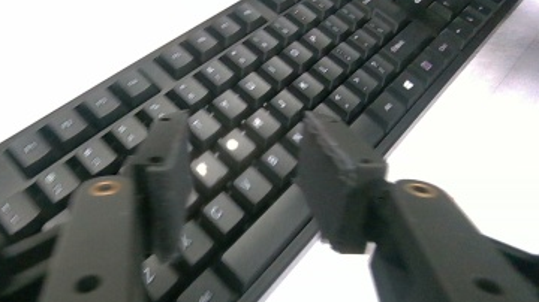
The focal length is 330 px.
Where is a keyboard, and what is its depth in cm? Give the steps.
Pixel: (331, 51)
Edge pixels: (176, 41), (301, 249)
Size in pixels = √((301 - 176)² + (249 - 41)²) = 243 px
Real size ≈ 12.7 cm
Distance from the camera = focal length × real size / size in pixels = 330 × 12.7 / 243 = 17.2 cm
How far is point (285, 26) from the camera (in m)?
0.194
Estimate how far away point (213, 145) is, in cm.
15.8
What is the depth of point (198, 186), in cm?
14.5
